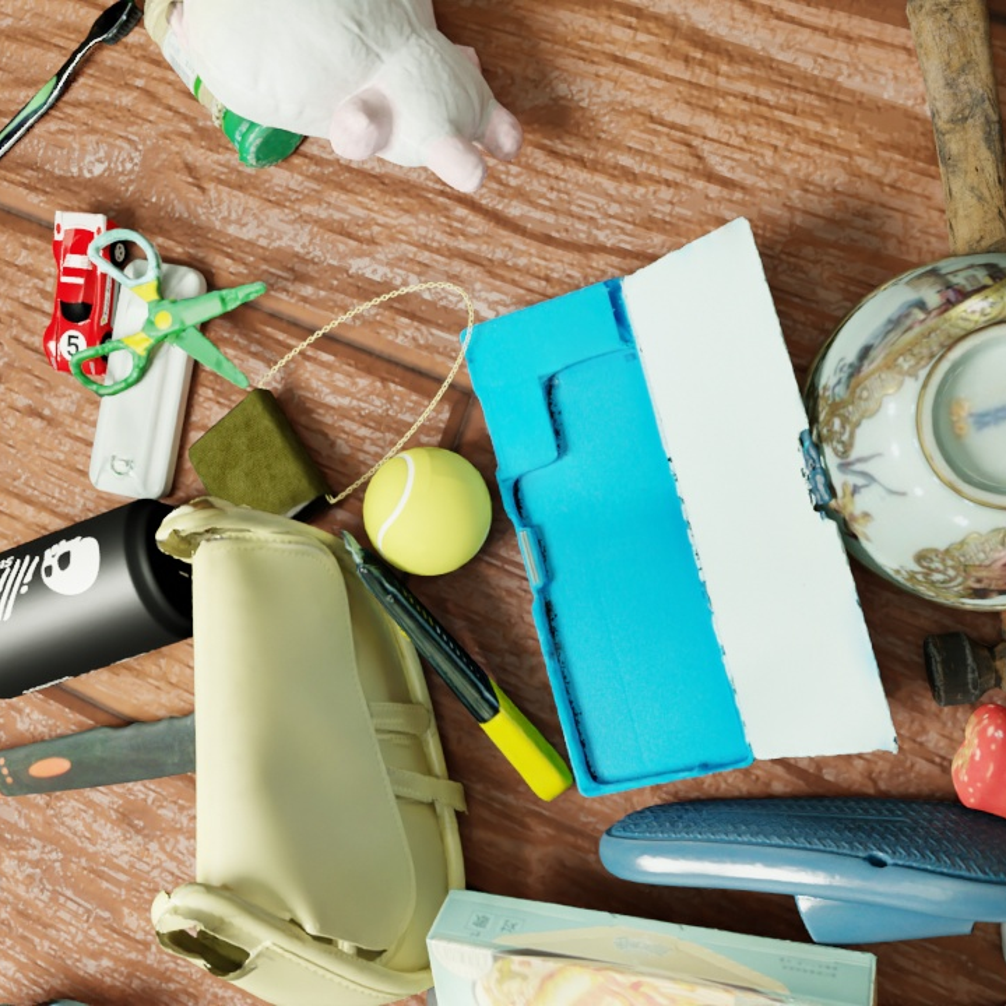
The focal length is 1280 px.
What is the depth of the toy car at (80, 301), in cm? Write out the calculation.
Opposite edges: (84, 212), (68, 372)
Actual size: about 9.2 cm
Size in pixels = sqrt((84 - 68)^2 + (372 - 212)^2) = 161 px
Distance from the camera = focal length * actual size / size in pixels = 1280 * 9.2 / 161 = 73.1 cm
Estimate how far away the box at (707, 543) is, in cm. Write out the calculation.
Opposite edges: (605, 281), (736, 770)
Actual size: about 24.3 cm
Size in pixels = sqrt((736 - 605)^2 + (770 - 281)^2) = 506 px
Distance from the camera = focal length * actual size / size in pixels = 1280 * 24.3 / 506 = 61.5 cm
